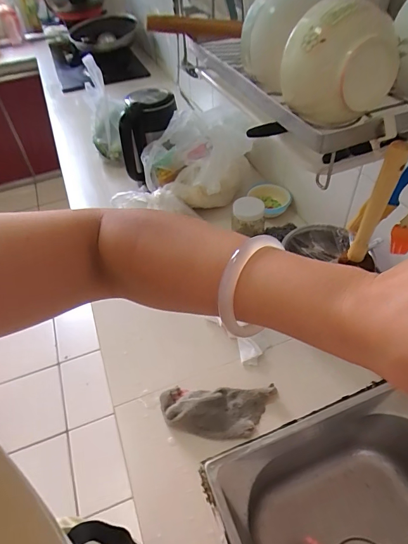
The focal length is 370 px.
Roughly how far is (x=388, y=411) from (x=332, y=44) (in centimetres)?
55.1

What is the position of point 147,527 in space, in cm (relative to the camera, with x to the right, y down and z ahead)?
(-7.7, 35.0, 50.1)

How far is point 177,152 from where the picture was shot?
84.9cm

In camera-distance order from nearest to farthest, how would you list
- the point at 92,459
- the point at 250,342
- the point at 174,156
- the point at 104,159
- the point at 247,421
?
the point at 247,421
the point at 250,342
the point at 174,156
the point at 104,159
the point at 92,459

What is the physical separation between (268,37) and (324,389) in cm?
52.9

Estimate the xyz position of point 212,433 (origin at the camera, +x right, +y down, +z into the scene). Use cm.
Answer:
(1.3, 25.4, 57.6)

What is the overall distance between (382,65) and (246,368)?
493mm

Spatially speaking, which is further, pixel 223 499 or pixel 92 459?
pixel 92 459

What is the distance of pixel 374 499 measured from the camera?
680mm

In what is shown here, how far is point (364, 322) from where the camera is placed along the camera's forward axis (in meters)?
0.18

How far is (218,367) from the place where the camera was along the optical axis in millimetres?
660

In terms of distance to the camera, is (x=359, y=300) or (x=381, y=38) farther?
(x=381, y=38)

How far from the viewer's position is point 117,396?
630mm

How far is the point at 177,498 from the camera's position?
0.52m

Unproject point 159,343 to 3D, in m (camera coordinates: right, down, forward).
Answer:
(-0.086, 0.139, 0.705)

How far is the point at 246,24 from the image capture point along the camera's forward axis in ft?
1.35

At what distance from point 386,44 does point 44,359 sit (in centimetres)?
155.0

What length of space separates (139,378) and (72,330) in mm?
973

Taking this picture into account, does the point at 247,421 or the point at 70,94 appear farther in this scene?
the point at 70,94

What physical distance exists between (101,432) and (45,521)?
1.23 metres

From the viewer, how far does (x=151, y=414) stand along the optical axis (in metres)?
0.61

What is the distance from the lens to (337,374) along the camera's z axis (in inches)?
25.31

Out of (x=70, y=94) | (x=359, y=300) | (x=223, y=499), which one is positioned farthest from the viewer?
(x=70, y=94)
